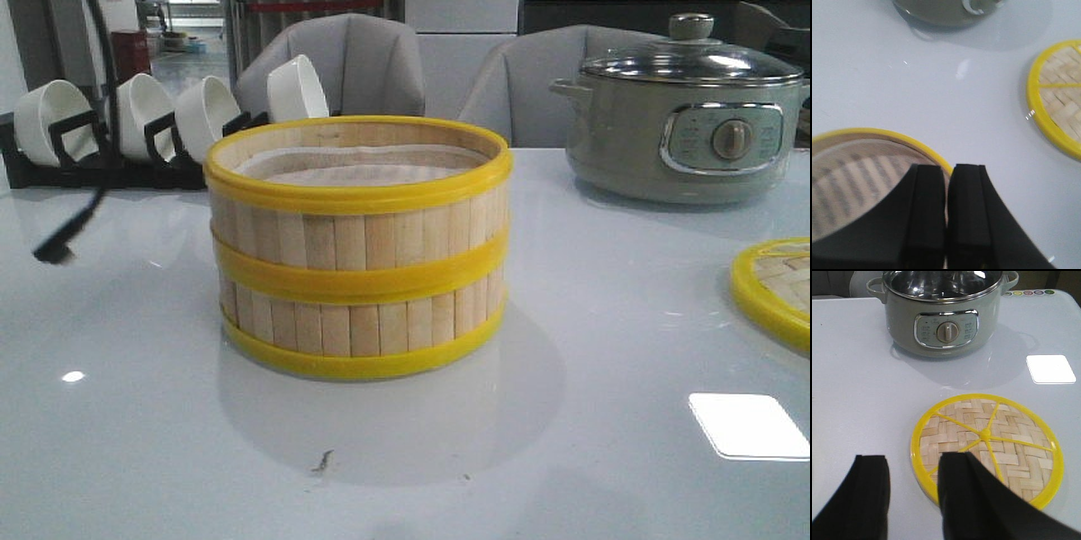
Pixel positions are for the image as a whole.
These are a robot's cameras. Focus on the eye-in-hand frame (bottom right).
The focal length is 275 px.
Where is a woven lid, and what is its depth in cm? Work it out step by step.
Position in the image: (986, 445)
Edge pixels: (911, 446), (1062, 454)
Apparent size = √((1062 − 911)² + (454 − 446)²) = 151 px
Physical size ≈ 22.1 cm
Depth = focal length × physical size ÷ apparent size = 275 × 22.1 ÷ 151 = 40.2 cm
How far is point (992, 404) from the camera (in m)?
0.467
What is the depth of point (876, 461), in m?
0.106
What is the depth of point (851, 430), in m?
0.476
